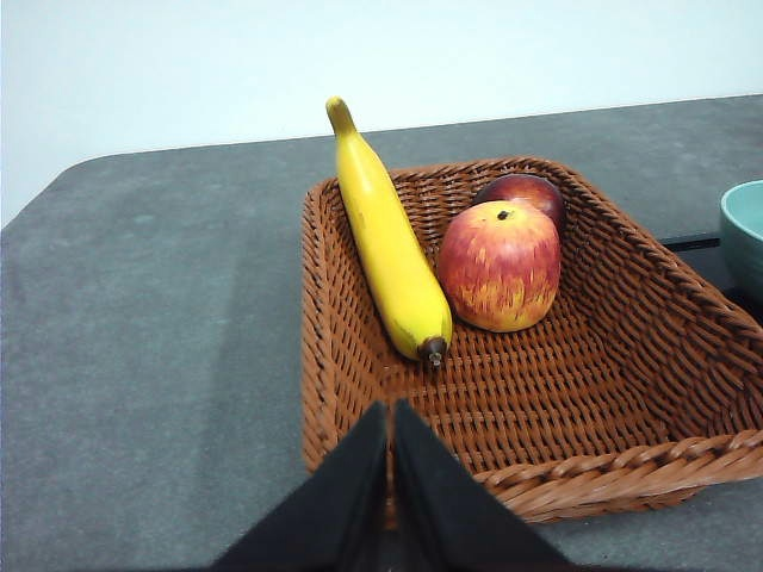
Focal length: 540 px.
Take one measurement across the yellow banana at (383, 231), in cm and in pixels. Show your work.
True size ≈ 3.6 cm
Endpoints: (355, 243), (408, 221)
Apparent size = √((408 − 355)² + (243 − 221)²) = 57 px
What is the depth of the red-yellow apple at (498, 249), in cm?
31.3
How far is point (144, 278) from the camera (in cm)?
41.6
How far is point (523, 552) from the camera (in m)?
0.068
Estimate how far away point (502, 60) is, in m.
0.679
